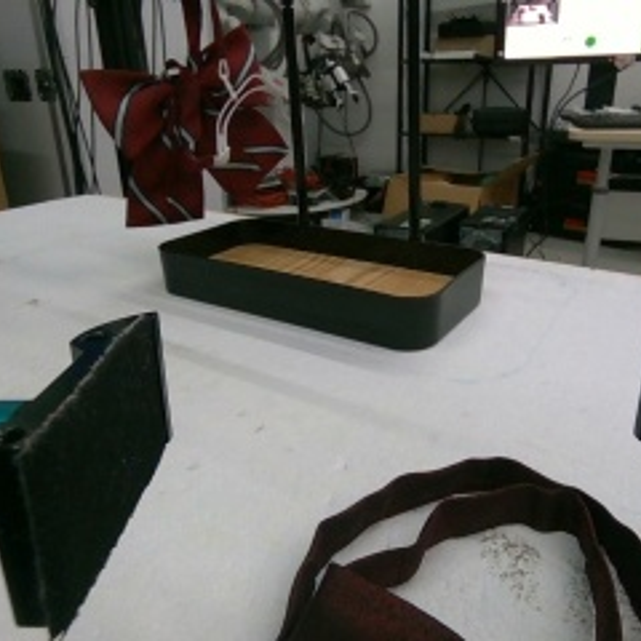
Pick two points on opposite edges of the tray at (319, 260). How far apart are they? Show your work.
Real size ≈ 19.8 cm
Edge pixels: (162, 260), (477, 305)
Size in pixels = √((477 − 162)² + (305 − 260)²) = 318 px
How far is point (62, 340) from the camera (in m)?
0.32
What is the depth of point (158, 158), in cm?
38.4
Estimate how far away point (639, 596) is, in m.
0.15
